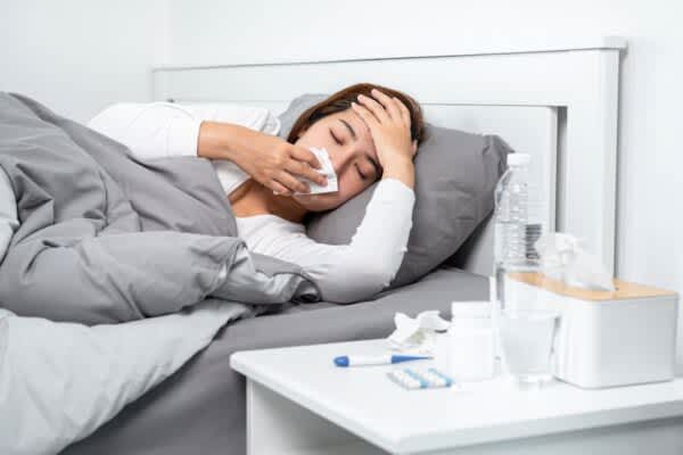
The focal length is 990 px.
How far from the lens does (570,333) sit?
3.88 feet

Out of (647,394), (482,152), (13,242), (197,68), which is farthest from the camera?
(197,68)

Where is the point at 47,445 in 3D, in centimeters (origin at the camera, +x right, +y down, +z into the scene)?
(-35, 26, 117)

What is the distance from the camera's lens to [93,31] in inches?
127

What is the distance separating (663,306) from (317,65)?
55.4 inches

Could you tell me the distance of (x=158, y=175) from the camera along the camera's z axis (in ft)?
5.61

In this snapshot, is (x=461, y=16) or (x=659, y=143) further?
(x=461, y=16)

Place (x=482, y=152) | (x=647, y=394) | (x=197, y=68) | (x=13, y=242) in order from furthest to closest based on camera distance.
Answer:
(x=197, y=68) → (x=482, y=152) → (x=13, y=242) → (x=647, y=394)

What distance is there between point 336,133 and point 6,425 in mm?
844

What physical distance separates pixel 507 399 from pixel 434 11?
1136mm

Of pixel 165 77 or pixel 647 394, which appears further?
pixel 165 77

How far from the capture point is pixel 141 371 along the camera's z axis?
1.25 m

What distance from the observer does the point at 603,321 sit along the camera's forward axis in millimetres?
1160

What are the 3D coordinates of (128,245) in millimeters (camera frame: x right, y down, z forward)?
(-293, 24, 1364)

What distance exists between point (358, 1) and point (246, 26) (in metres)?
0.60

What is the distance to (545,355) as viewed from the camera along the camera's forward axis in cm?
119

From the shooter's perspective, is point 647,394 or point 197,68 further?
point 197,68

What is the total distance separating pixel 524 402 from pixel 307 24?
1650 mm

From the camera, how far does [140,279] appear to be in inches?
52.2

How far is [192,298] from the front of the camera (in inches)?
53.6

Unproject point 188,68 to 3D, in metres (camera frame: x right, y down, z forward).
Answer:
(-0.48, -0.50, 3.14)

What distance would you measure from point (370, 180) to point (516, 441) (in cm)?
83

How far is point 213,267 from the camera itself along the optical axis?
1.37 m
